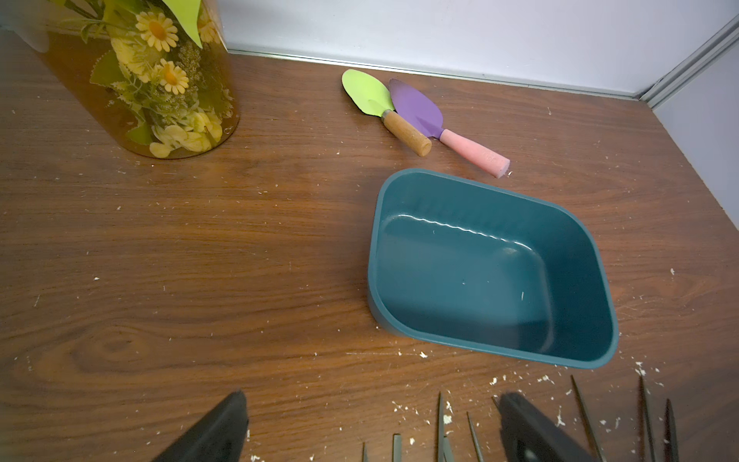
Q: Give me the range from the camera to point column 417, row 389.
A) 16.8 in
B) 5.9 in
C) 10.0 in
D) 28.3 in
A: C)
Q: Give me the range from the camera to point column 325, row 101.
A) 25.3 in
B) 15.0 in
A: B)
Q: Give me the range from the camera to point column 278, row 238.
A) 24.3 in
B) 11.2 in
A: B)
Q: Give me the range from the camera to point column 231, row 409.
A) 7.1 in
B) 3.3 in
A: B)
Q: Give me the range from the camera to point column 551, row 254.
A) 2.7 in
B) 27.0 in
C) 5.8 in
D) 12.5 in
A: D)
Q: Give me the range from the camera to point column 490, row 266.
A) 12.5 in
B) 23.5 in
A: A)
